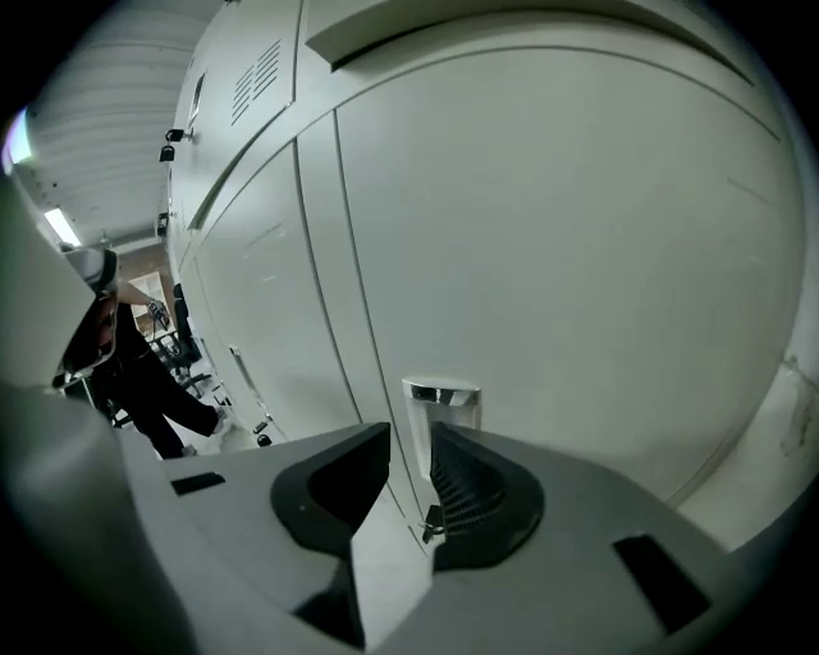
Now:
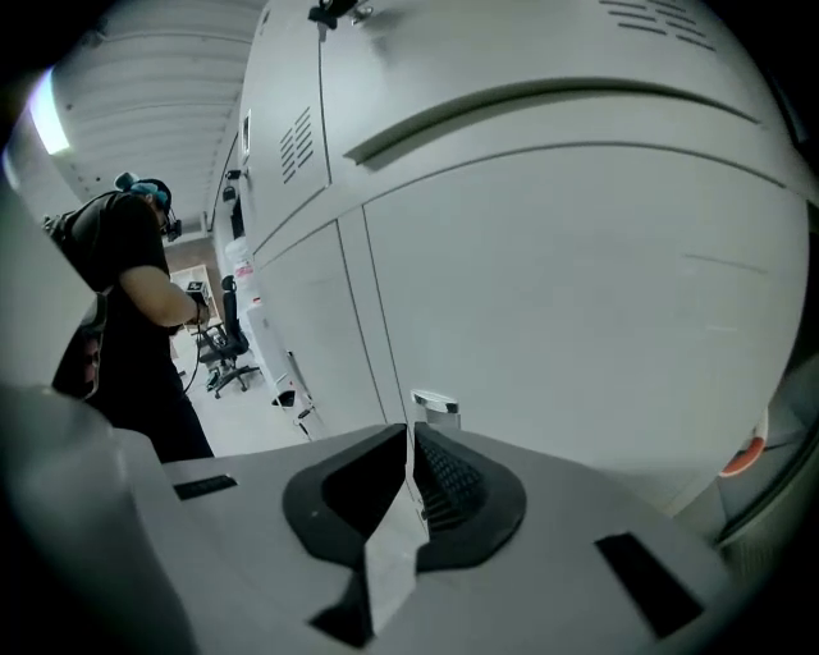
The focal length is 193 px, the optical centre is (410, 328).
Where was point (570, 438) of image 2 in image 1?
[260, 362]
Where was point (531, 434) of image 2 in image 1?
[253, 361]
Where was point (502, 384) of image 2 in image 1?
[235, 331]
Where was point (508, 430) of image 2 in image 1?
[248, 360]
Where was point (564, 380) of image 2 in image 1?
[241, 325]
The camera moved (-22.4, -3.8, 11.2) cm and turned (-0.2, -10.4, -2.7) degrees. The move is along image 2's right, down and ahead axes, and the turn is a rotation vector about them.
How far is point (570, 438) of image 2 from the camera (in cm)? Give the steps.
Same point in image 1: (260, 362)
Lens distortion: too large to triangulate
Estimated depth ≈ 8.9 cm
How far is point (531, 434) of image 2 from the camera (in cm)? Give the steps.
Same point in image 1: (253, 361)
Lens distortion: too large to triangulate
Estimated depth ≈ 10.3 cm
